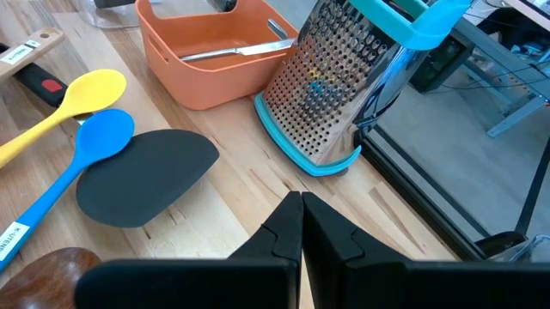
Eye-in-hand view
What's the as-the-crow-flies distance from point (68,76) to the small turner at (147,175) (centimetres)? Somewhere around 17.8 cm.
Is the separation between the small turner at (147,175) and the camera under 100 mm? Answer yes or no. no
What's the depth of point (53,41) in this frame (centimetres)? I'd estimate 30.7 cm.
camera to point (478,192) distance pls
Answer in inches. Close to 77.3 in.
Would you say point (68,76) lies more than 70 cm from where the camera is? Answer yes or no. no
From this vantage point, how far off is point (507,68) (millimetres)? 2294 mm from the camera.
